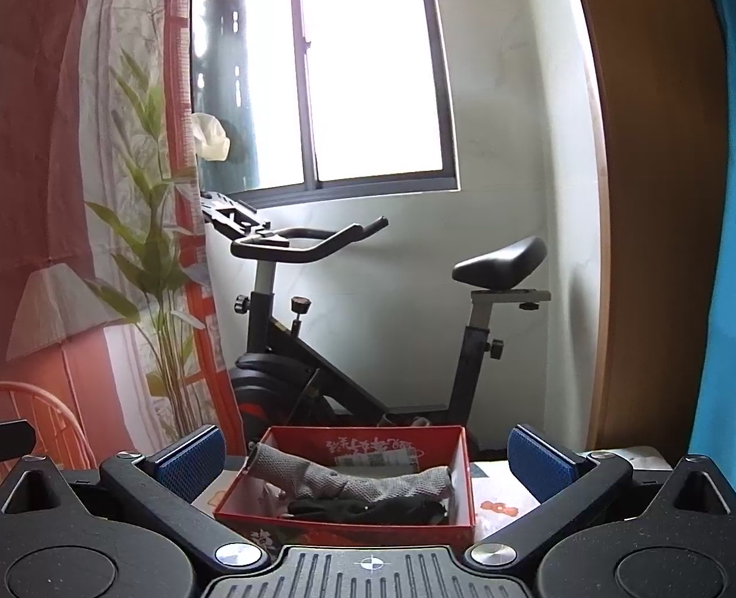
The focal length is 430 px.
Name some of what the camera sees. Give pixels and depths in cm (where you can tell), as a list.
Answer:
- red cardboard box (350, 530): 42.1 cm
- exercise bike (334, 383): 117.2 cm
- grey knitted sock (353, 480): 54.5 cm
- red wire chair (10, 385)

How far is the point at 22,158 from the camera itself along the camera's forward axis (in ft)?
1.584

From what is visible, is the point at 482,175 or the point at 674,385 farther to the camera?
the point at 482,175

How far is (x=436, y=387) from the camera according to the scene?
1.411 metres

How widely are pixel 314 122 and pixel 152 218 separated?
32.95 inches

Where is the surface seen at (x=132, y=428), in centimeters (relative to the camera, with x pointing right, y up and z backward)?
(-45.9, -24.5, -73.0)

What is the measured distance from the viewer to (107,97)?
662 mm

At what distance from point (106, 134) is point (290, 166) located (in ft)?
2.975

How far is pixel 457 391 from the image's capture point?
1.105 metres

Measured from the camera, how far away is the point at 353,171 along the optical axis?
149.5 centimetres

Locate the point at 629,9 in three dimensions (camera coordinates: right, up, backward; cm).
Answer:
(46.7, 53.3, -54.5)

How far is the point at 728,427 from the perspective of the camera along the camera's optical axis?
0.386 metres

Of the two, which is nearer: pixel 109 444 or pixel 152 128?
pixel 109 444

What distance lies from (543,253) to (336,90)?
95.8cm

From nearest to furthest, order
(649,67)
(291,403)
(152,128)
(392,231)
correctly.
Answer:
(649,67), (152,128), (291,403), (392,231)

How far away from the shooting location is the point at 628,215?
0.641 meters

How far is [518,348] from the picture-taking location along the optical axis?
1335 millimetres

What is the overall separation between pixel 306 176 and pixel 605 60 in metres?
1.111
